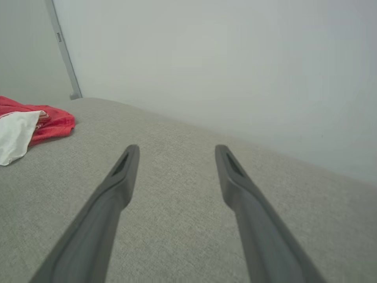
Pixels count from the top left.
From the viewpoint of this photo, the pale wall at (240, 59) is 472 mm away.
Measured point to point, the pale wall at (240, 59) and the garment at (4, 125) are 516 mm apart.
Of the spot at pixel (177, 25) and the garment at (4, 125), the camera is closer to the garment at (4, 125).
